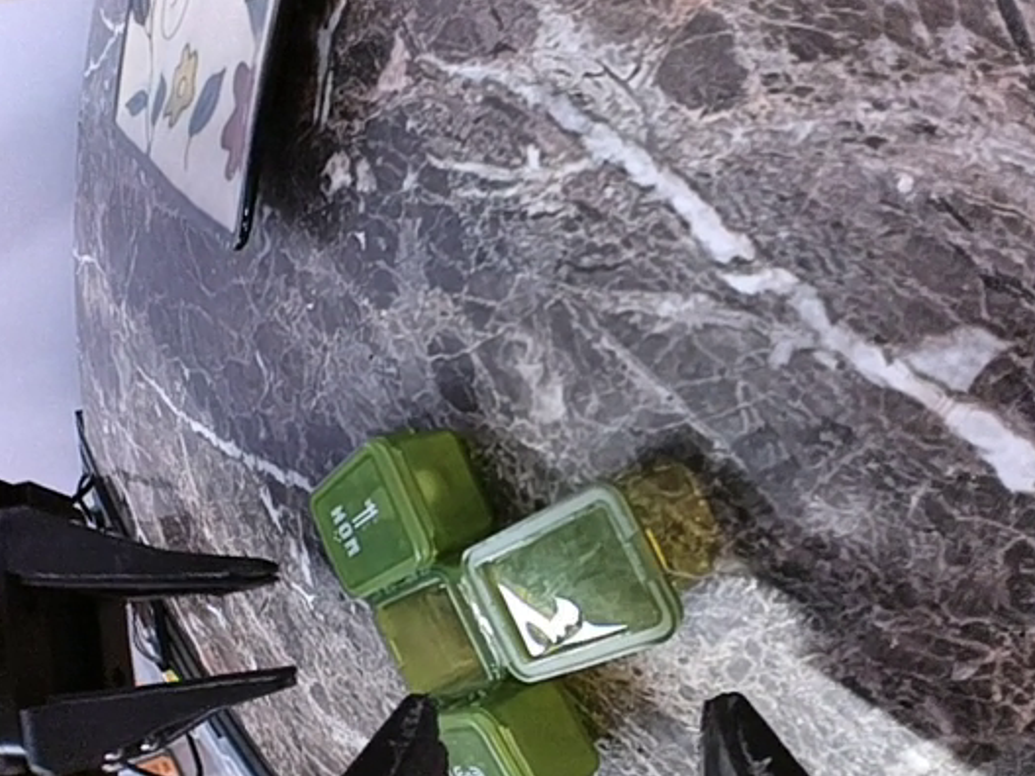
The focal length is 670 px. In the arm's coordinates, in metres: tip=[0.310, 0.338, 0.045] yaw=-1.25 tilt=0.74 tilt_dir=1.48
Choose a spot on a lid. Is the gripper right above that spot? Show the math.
Lid: pixel (571, 584)
Going straight down, the gripper lands at: (685, 639)
Error right in the picture ≈ -0.014 m
Error up in the picture ≈ 0.014 m
Picture right, in the arm's axes = (cos(yaw), sin(yaw)) = (cos(-1.25), sin(-1.25)) = (0.315, -0.949)
Picture up, in the arm's axes = (-sin(yaw), cos(yaw)) = (0.949, 0.315)
Move = error right × picture right + error up × picture up = -0.014 × (0.315, -0.949) + 0.014 × (0.949, 0.315) = (0.009, 0.018) m
New position = tip + move = (0.310, 0.338) + (0.009, 0.018) = (0.319, 0.356) m
Distance to move = √(0.009² + 0.018²) = 0.02012 m
Lined up (within 0.02 m)? 0.02012 ≥ 0.02, so no
